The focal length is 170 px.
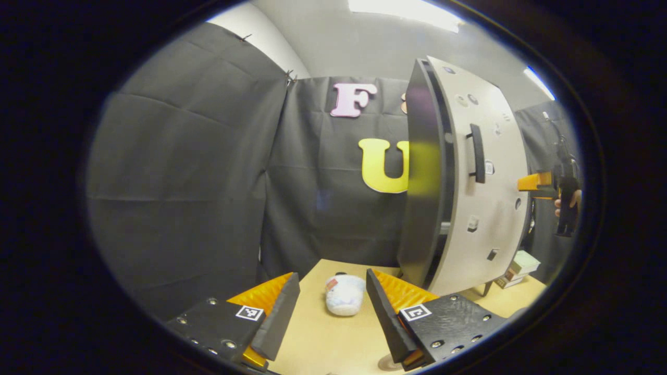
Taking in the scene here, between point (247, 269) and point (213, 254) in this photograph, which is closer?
point (213, 254)

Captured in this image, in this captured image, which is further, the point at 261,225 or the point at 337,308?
the point at 261,225

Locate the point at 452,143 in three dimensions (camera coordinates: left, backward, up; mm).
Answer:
(-280, -301, 120)

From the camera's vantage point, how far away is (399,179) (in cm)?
78.6

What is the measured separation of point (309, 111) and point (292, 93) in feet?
0.884

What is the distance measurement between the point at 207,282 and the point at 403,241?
894 mm

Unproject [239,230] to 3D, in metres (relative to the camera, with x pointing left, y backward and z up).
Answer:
(0.459, -0.717, -0.237)

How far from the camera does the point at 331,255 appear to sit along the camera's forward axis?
0.846 meters

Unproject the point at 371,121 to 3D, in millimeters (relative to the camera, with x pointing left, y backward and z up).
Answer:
(-234, -889, 449)

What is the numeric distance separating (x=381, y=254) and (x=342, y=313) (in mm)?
490

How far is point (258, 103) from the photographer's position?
80.2 cm

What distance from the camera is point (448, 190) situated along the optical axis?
0.314 metres

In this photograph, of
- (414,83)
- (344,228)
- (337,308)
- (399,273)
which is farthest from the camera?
(344,228)

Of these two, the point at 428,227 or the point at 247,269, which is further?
the point at 247,269

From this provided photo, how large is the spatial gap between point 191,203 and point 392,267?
0.978 meters

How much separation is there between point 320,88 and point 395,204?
3.313ft

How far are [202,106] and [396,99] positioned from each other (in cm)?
109.7

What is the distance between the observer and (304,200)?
0.882 meters

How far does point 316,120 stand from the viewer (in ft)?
3.085

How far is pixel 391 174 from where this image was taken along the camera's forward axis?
0.814m

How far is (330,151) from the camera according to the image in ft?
2.938

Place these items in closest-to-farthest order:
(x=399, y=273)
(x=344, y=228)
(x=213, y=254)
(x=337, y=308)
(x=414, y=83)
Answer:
1. (x=337, y=308)
2. (x=414, y=83)
3. (x=213, y=254)
4. (x=399, y=273)
5. (x=344, y=228)

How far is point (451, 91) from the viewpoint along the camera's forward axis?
0.986 feet
